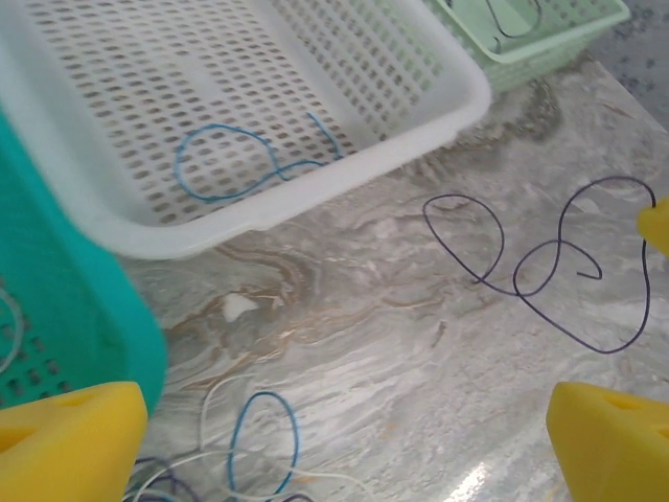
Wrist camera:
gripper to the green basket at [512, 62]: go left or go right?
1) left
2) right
2)
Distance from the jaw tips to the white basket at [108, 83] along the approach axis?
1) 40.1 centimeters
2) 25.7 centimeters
2)
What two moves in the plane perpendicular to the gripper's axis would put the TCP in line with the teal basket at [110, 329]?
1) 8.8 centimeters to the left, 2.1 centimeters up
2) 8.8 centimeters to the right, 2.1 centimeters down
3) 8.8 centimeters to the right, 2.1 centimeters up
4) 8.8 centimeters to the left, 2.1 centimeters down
4)
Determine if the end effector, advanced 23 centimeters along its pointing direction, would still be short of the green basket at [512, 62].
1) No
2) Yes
2)
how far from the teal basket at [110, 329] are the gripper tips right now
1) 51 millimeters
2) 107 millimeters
2)
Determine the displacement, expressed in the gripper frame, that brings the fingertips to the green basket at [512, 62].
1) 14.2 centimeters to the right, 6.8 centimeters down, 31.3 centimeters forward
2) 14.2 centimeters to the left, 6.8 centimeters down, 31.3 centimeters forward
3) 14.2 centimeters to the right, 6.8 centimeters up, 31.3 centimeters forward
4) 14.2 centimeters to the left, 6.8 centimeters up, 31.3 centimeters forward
3)
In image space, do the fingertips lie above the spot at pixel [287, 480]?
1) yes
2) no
1)
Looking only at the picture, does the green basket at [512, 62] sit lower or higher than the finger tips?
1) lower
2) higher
2)
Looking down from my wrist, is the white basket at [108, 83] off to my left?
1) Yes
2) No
1)
